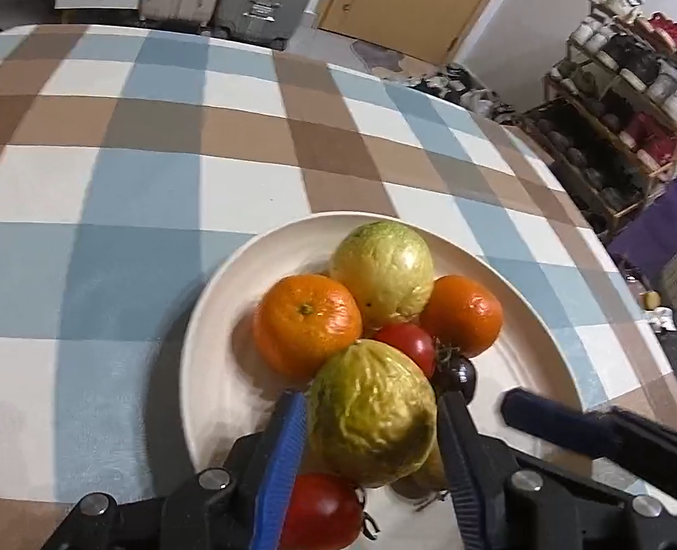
front-most of the wrinkled yellow-green fruit @ [373, 415], the dimpled pale-yellow fruit @ [383, 270] - The wrinkled yellow-green fruit.
which nearer the plate @ [208, 337] vs the checked bench @ [47, 197] - The plate.
closer one (the spot at pixel [73, 299], the spot at pixel [133, 74]) - The spot at pixel [73, 299].
point-to-point distance the plate @ [208, 337]–the checked bench @ [47, 197] - 6 inches.
depth to the spot at pixel [507, 97] - 93 inches.
the spot at pixel [419, 251] depth - 8 inches.
